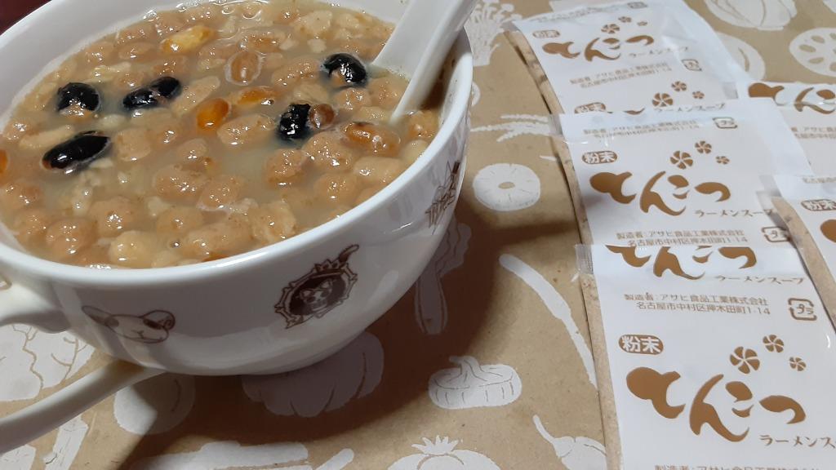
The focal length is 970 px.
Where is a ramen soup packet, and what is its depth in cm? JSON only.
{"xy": [680, 174], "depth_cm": 26.0}
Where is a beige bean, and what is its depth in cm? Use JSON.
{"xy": [218, 239], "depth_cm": 18.3}
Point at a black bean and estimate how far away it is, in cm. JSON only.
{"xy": [77, 152], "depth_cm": 20.6}
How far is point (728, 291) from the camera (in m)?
0.229
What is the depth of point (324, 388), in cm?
21.4
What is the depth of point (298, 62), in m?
0.226
